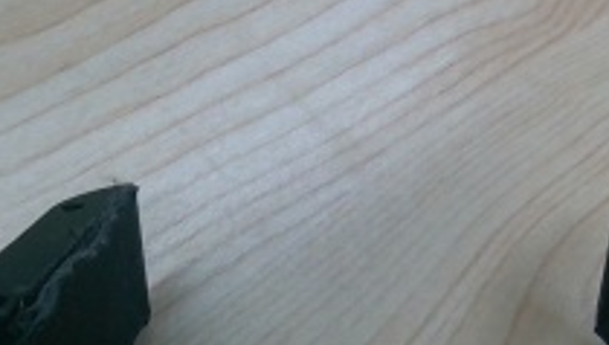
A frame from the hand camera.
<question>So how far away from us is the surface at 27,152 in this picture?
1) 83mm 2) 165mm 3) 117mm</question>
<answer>3)</answer>
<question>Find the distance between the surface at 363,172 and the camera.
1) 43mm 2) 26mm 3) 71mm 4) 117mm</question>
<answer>4)</answer>
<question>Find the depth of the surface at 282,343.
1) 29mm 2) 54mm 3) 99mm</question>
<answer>3)</answer>
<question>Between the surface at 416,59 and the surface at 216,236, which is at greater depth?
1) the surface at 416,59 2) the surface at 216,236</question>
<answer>1)</answer>
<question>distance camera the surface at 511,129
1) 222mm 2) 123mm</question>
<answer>2)</answer>
